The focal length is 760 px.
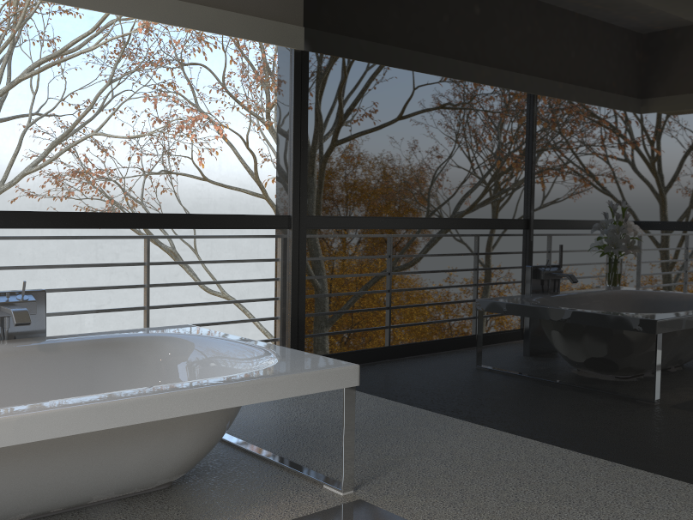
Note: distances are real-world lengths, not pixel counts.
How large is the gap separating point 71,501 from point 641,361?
2.39m

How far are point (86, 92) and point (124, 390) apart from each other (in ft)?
13.3

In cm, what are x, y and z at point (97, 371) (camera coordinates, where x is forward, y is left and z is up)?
(340, 113, -50)

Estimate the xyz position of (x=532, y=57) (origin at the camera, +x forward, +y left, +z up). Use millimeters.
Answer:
(3727, -898, 979)

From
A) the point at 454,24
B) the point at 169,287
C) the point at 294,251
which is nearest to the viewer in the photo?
the point at 454,24

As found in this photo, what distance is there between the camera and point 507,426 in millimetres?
3891

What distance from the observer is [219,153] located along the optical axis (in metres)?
6.67

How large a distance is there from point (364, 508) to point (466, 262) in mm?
1633

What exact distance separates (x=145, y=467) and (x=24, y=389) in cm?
81

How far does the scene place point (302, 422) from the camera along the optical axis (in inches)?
156

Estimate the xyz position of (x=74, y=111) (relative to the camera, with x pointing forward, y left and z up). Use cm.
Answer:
(578, 211, 115)

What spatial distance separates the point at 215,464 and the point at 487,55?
2.41m

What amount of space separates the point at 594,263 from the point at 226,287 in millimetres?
3880

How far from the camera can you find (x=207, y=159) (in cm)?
654

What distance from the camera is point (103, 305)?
18.8 feet

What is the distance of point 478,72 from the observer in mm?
3975

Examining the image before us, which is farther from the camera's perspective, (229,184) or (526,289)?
(229,184)

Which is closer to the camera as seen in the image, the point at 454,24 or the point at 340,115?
the point at 454,24

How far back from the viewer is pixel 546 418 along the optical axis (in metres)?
3.72

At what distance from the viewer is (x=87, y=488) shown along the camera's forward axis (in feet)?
8.56

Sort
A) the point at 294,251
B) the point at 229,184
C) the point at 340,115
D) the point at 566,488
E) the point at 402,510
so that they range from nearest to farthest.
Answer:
1. the point at 402,510
2. the point at 566,488
3. the point at 340,115
4. the point at 294,251
5. the point at 229,184

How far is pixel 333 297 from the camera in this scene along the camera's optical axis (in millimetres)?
4884

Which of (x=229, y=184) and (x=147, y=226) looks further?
(x=229, y=184)
